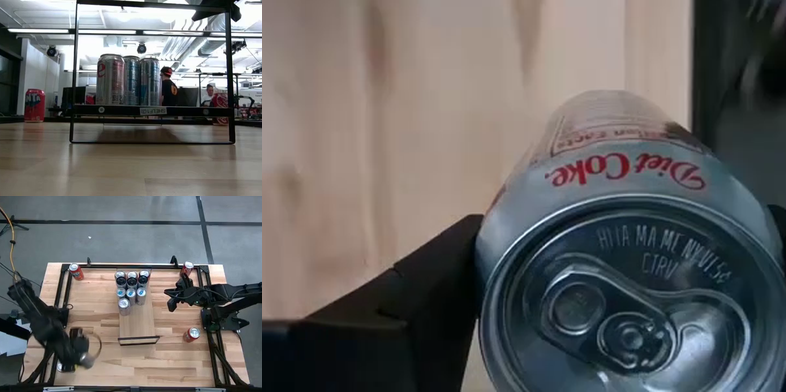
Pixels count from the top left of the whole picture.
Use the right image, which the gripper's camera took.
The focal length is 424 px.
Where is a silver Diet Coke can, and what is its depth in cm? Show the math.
Location: (634, 248)
Opposite edges: (476, 240), (781, 240)
Apparent size = 781 − 476 = 305 px
Real size ≈ 5.8 cm
Distance = focal length × real size ÷ apparent size = 424 × 5.8 ÷ 305 = 8.1 cm
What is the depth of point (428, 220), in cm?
29.3
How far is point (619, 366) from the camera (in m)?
0.080
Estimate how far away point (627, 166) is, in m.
0.079
